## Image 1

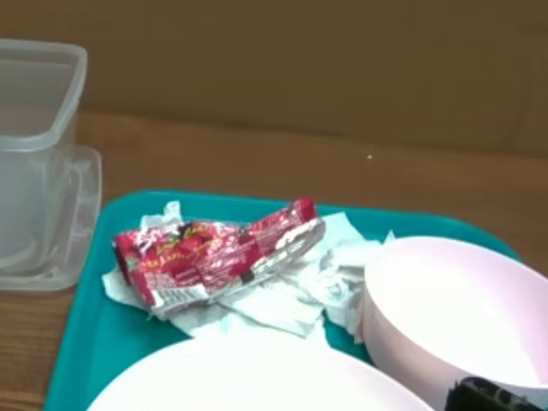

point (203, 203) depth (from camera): 445 millimetres
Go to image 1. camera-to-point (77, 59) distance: 421 millimetres
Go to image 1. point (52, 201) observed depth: 350 millimetres
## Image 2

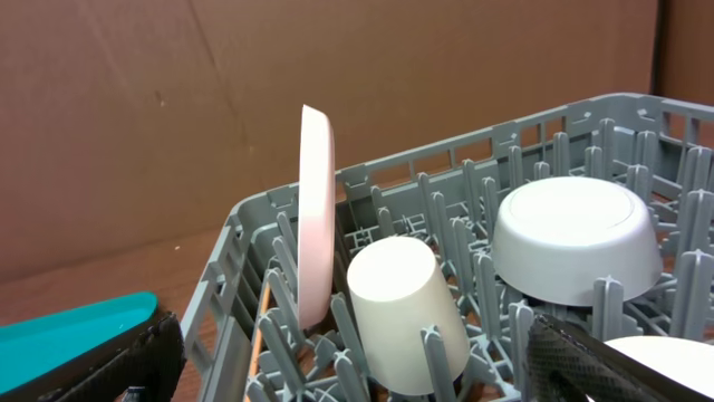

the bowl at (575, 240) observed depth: 236 millimetres
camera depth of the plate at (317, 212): 227 millimetres
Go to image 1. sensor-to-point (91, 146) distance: 522 millimetres
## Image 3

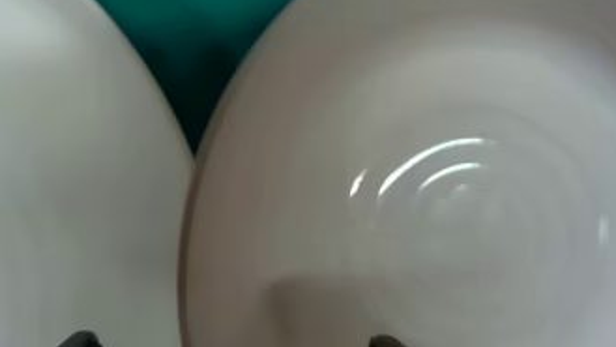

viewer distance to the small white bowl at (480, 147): 136 millimetres
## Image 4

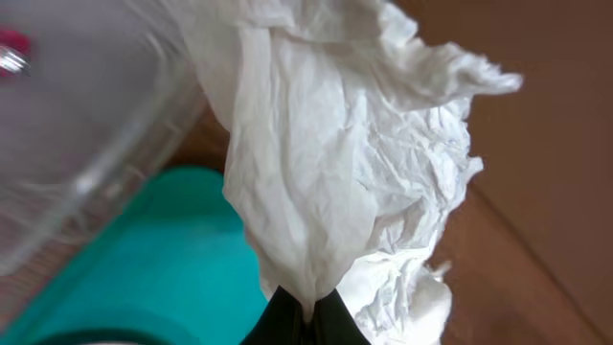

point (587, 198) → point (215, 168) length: 566 millimetres
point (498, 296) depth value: 430 millimetres
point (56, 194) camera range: 236 millimetres
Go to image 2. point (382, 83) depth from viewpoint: 558 millimetres
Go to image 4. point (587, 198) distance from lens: 486 millimetres
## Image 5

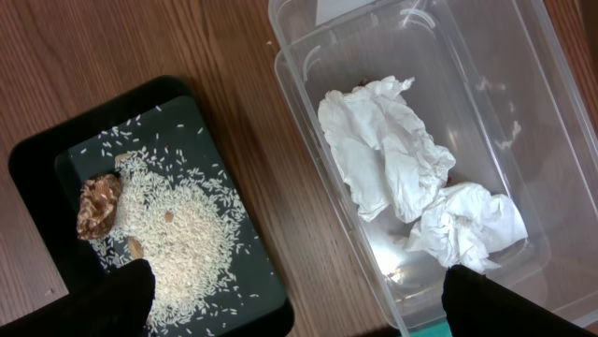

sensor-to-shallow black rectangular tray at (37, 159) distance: 299 millimetres
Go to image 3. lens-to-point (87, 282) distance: 130 millimetres
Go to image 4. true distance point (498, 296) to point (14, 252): 537 millimetres
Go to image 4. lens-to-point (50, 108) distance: 231 millimetres
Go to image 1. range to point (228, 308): 347 millimetres
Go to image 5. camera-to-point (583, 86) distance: 333 millimetres
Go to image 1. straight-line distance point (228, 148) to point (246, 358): 285 millimetres
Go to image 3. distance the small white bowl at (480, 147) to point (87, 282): 90 millimetres
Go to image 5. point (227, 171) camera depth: 319 millimetres
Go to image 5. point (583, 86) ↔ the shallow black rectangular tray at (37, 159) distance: 582 millimetres
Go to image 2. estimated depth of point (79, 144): 576 millimetres
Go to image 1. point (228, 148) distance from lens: 564 millimetres
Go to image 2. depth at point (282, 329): 344 millimetres
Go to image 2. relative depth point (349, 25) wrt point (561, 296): 273 millimetres
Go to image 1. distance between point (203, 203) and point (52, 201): 128 millimetres
